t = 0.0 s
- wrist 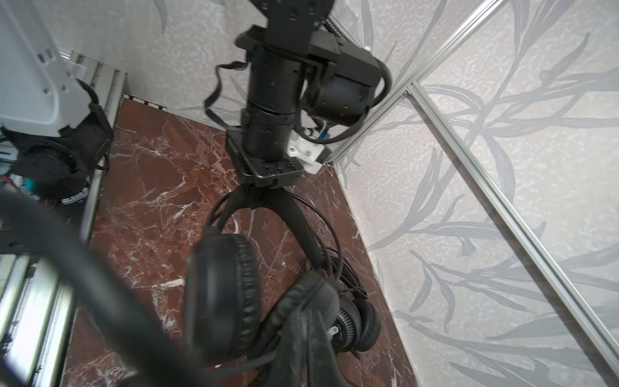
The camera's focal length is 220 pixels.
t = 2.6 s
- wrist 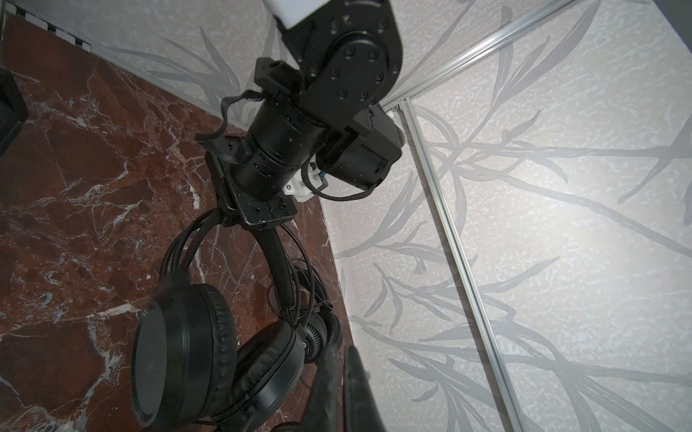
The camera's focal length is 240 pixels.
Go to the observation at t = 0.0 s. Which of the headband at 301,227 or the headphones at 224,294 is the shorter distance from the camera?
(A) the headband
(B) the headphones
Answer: B
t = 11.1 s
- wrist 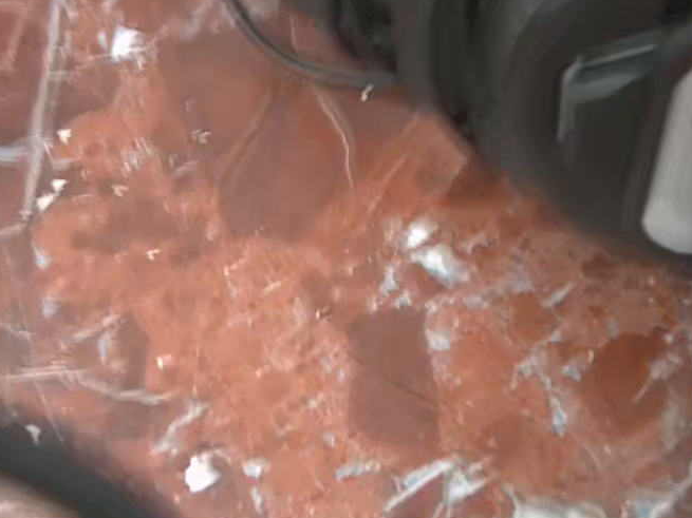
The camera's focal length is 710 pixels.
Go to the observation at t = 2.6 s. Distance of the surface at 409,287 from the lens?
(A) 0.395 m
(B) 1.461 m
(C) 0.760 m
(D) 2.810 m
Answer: C
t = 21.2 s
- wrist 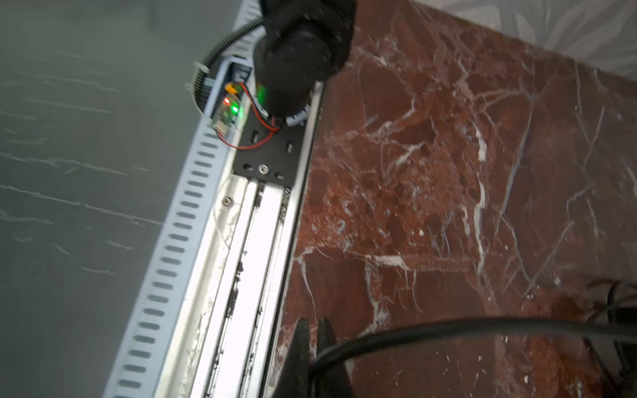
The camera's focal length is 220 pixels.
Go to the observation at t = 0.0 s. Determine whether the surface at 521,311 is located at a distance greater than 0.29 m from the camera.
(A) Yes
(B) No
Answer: A
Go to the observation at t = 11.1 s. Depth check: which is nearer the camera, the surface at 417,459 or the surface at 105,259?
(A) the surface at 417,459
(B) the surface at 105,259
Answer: A
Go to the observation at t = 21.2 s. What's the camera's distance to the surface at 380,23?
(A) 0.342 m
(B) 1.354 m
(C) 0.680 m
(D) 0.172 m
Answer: A
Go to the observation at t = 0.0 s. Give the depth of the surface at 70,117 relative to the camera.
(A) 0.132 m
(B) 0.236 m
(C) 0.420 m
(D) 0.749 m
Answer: B
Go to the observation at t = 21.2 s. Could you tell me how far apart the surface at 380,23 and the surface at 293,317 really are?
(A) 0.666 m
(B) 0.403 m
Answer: B
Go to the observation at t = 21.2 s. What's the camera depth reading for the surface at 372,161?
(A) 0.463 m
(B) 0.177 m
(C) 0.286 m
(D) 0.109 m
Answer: C
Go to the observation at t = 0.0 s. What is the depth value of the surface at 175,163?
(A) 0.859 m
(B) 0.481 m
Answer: B
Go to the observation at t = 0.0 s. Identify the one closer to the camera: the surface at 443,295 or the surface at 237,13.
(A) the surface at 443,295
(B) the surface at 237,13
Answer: B
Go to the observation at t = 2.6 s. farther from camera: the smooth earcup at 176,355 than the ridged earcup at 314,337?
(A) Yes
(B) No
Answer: B
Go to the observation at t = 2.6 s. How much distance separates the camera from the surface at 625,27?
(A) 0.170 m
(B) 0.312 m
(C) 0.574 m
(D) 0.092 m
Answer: C
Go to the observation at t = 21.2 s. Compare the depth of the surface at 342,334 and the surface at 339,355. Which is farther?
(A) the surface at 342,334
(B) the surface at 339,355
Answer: A
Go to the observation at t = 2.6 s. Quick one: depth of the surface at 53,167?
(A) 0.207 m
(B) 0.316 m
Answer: B
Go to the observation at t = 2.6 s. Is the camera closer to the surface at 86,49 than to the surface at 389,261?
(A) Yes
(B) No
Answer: A
